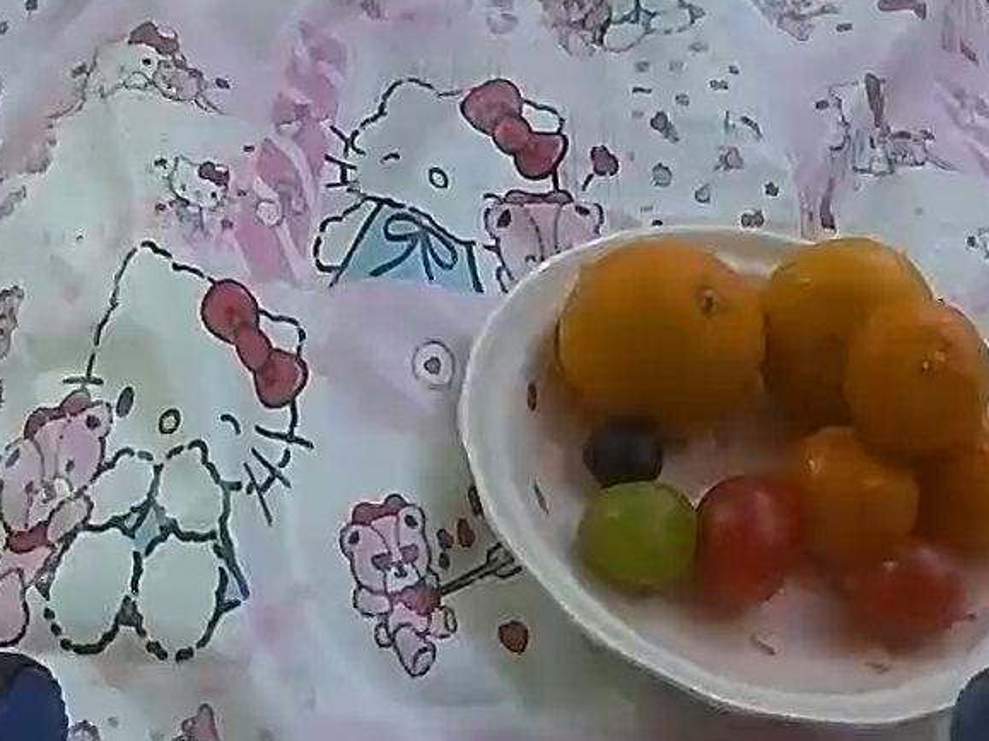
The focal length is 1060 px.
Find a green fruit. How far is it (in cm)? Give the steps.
Pixel: (636, 538)
Opposite edges: (578, 537), (696, 537)
Apparent span = 696 - 578 = 118 px
Physical span ~ 3.2 cm
Distance = focal length * physical span / apparent span = 1060 * 3.2 / 118 = 28.7 cm
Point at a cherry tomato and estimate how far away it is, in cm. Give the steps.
Pixel: (750, 523)
Opposite edges: (749, 475), (749, 608)
Apparent span = 608 - 475 = 133 px
Physical span ~ 3.7 cm
Distance = focal length * physical span / apparent span = 1060 * 3.7 / 133 = 29.5 cm
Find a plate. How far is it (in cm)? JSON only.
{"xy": [788, 661], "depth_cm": 27.5}
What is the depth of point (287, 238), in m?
0.356
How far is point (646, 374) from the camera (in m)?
0.305
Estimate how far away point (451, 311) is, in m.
0.345
